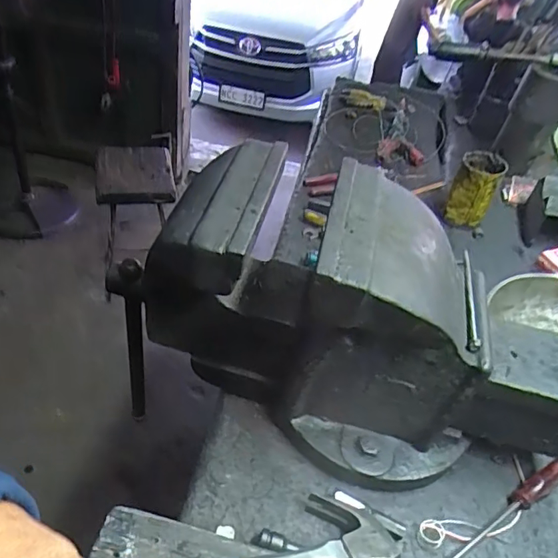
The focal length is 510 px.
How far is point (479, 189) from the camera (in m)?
0.894
